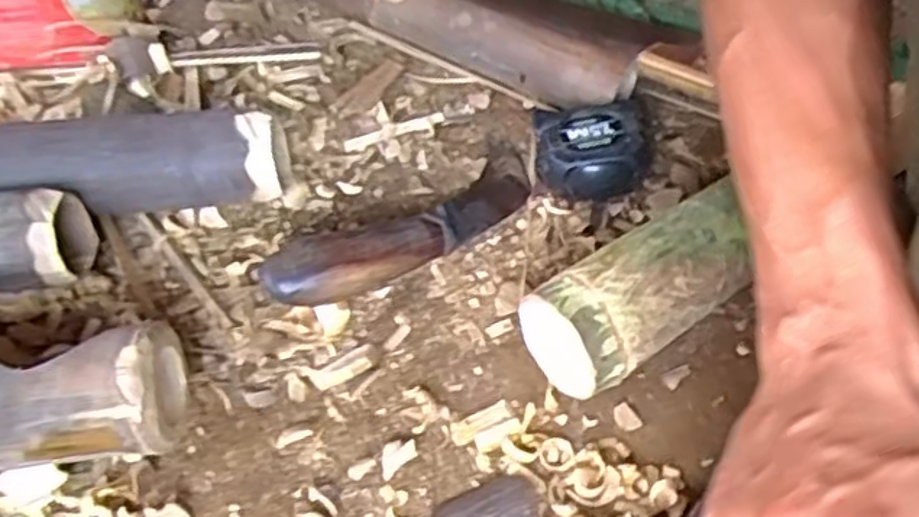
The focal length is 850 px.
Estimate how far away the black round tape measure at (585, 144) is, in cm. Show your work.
Endpoints: (534, 151), (652, 150)
Physical span ≈ 8.8 cm
Span in pixels = √((652 - 534)² + (151 - 150)²) = 118 px
Distance = focal length · physical span / span in pixels = 850 · 8.8 / 118 = 63.4 cm
